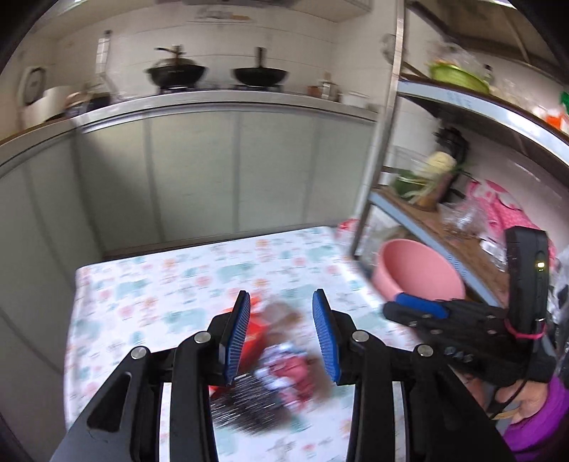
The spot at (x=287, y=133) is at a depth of 37 inches.
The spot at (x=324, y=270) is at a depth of 15 inches.
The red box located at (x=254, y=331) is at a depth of 9 inches.
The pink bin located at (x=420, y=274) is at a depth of 19 inches.
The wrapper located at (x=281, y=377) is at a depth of 7 inches.
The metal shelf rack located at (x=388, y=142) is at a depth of 23 inches.
